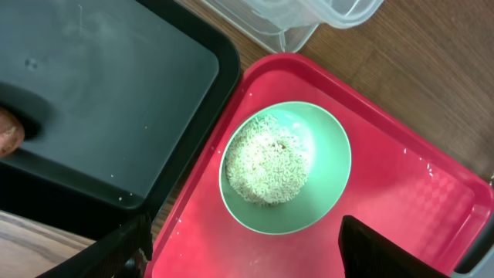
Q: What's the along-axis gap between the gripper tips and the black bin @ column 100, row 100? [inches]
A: The black bin @ column 100, row 100: 5in.
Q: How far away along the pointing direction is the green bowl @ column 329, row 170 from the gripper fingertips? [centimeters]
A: About 13cm along the axis.
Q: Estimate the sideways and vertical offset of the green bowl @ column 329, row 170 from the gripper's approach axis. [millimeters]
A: It's 79mm right and 60mm down.
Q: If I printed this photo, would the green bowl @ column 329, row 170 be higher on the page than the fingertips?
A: Yes.
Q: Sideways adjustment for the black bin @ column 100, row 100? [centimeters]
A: Something like 12cm left.
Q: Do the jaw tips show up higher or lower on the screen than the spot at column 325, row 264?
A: In the photo, the jaw tips appear higher than the spot at column 325, row 264.
